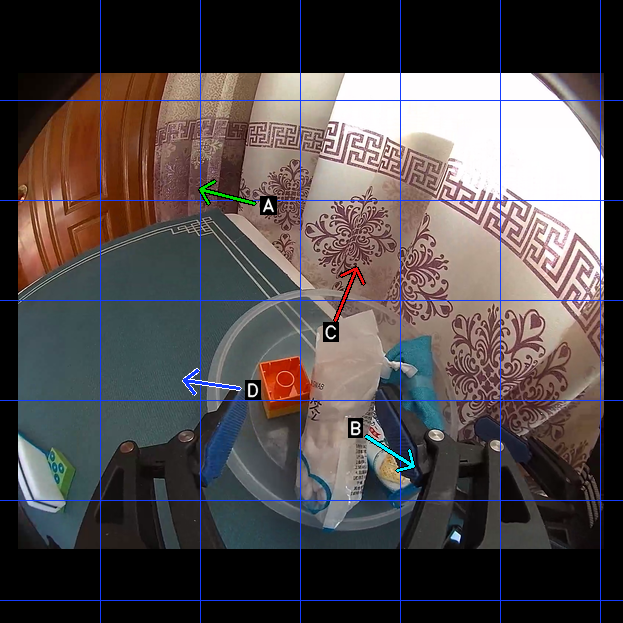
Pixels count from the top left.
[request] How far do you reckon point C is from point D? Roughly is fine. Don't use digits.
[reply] eleven inches
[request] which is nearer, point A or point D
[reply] point D
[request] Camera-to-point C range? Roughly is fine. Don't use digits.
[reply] thirteen inches
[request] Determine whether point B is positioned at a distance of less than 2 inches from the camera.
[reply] no
